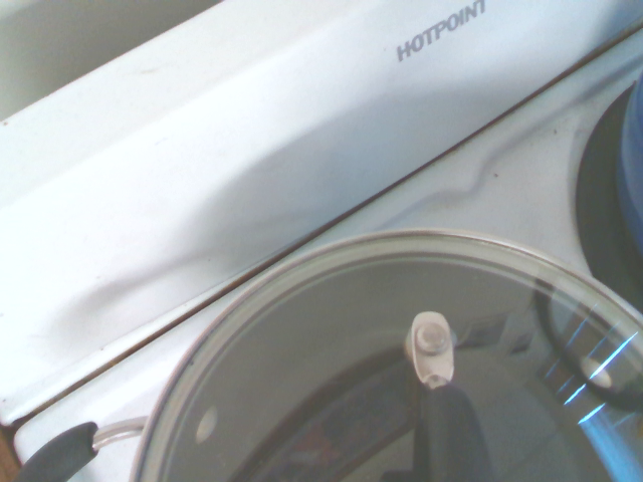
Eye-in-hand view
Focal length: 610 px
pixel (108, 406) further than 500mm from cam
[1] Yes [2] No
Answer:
2
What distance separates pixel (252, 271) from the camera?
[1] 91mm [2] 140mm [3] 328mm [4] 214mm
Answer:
3
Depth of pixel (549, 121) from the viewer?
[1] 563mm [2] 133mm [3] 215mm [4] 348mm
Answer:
4
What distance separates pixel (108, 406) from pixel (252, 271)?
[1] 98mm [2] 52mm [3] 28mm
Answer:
1
